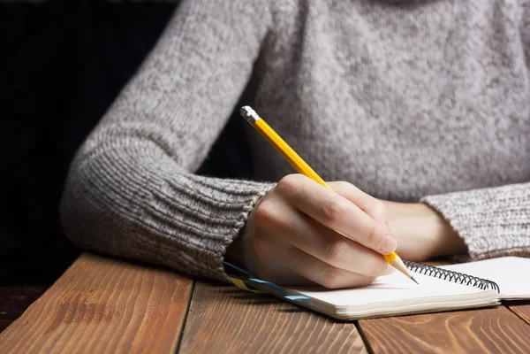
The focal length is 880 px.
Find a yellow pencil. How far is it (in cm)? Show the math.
Position in the image: (303, 169)
Endpoints: (243, 107), (416, 282)
Apparent size = √((416 − 243)² + (282 − 107)²) = 246 px
True size ≈ 15.5 cm
Distance = focal length × true size / apparent size = 880 × 15.5 / 246 = 55.4 cm
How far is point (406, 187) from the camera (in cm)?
82.1
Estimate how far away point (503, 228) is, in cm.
65.3
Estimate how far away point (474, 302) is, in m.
0.507
